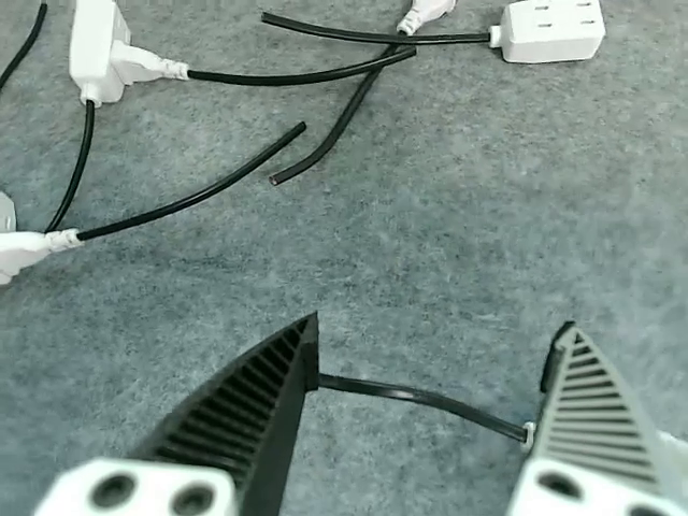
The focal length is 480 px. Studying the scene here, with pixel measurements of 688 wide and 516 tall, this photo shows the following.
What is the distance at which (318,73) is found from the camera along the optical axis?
26.8 cm

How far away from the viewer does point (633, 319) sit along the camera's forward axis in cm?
22.1

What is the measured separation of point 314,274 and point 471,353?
3.20 inches

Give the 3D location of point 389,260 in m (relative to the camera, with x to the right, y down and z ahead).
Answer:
(0.022, 0.001, 0.236)

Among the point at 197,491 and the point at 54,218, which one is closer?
the point at 197,491

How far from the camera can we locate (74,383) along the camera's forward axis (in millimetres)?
223

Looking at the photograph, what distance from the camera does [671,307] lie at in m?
0.222

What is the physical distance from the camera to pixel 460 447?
20.6cm

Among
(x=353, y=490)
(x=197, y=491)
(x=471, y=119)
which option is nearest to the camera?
(x=197, y=491)

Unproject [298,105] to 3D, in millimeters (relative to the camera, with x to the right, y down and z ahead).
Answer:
(-25, -84, 268)

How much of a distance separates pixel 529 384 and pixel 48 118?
287 millimetres

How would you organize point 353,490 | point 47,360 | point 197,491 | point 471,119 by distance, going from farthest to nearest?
point 471,119
point 47,360
point 353,490
point 197,491

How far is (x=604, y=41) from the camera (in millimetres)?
274

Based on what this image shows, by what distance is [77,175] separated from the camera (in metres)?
0.253

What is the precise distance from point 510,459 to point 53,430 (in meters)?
0.200

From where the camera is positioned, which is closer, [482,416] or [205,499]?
[205,499]

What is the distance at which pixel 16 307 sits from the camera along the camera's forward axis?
0.776 feet

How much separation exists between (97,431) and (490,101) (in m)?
0.253

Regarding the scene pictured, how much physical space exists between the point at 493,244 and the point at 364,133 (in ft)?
0.293

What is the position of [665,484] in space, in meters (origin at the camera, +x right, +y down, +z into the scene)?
(0.049, 0.034, 0.074)

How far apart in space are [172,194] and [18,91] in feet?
0.393

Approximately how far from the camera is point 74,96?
0.277 meters

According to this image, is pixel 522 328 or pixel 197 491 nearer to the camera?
pixel 197 491
